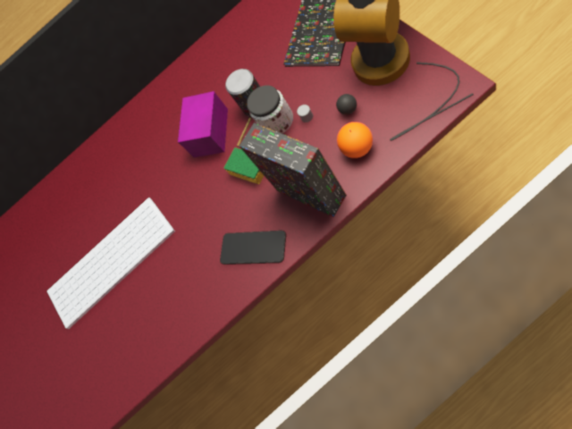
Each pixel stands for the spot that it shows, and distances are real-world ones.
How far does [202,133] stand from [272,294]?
33.73 inches

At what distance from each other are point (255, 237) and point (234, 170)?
179 millimetres

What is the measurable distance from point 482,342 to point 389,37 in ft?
2.586

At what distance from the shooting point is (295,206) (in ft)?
4.194

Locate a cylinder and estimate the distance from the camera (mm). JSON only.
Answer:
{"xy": [305, 113], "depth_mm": 1331}

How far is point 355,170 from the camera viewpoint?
126.1cm

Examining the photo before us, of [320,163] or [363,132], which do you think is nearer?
[320,163]

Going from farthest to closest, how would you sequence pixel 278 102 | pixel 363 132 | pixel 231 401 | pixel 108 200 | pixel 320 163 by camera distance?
1. pixel 231 401
2. pixel 108 200
3. pixel 278 102
4. pixel 363 132
5. pixel 320 163

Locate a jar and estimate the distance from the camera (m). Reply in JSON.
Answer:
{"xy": [270, 109], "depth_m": 1.289}

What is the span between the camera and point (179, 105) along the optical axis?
5.044 ft

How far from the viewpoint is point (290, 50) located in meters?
1.456

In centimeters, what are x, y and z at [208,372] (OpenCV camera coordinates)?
(-28.2, 57.5, 200.5)

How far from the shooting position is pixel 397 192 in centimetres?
202.0

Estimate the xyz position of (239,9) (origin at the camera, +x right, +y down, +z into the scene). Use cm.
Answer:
(-13.4, -59.7, 160.2)

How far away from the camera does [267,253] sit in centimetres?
124.7

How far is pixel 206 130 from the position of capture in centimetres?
135.4

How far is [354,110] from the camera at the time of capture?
1.303 meters

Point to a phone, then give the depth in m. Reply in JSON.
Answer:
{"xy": [253, 248], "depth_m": 1.265}

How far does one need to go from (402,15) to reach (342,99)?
1240mm

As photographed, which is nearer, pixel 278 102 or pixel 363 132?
pixel 363 132

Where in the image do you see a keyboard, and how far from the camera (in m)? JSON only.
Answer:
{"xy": [109, 263], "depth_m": 1.388}
